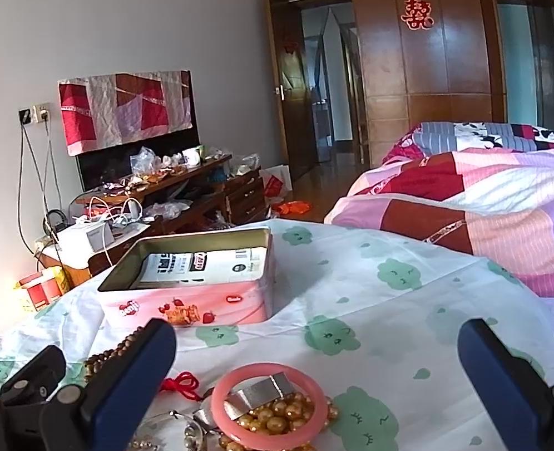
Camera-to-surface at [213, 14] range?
237.2 centimeters
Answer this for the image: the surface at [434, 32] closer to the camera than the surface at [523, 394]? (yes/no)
No
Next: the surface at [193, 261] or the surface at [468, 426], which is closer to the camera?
The surface at [468, 426]
